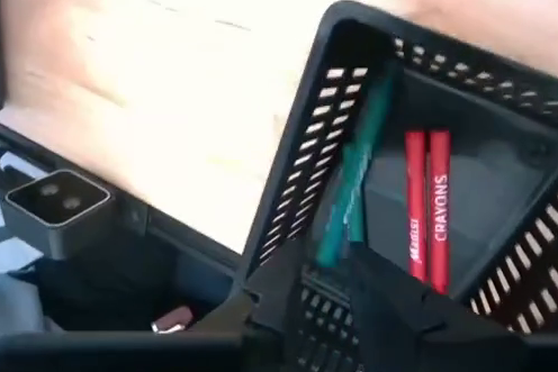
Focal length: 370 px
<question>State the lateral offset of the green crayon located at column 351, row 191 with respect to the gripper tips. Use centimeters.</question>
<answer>1.7 to the right</answer>
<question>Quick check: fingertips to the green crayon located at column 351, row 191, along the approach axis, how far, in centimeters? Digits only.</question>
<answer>6.6</answer>
